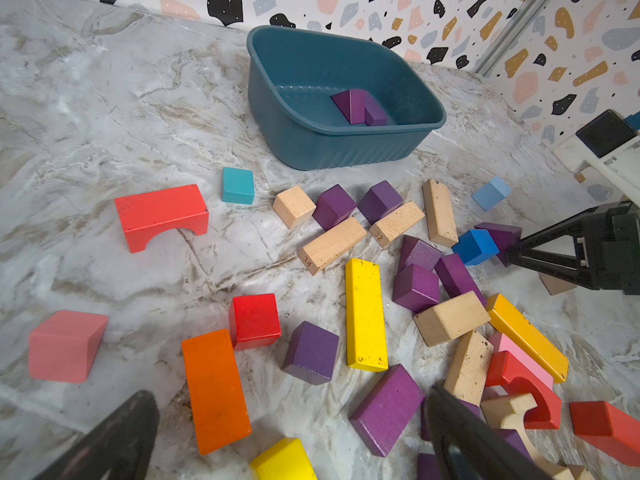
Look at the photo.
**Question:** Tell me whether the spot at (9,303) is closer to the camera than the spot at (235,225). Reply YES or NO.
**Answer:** YES.

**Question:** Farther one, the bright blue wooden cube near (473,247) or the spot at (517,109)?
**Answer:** The spot at (517,109), by depth.

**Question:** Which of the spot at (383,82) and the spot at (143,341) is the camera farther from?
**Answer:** The spot at (383,82) is deeper.

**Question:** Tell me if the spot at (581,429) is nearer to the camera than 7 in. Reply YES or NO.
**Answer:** NO.

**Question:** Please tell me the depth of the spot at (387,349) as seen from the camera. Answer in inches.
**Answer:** Approximately 9.4 in.

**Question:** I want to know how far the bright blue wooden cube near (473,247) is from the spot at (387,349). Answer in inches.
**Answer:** Roughly 6.2 in.

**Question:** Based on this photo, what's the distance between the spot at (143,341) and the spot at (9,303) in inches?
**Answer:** Roughly 3.2 in.

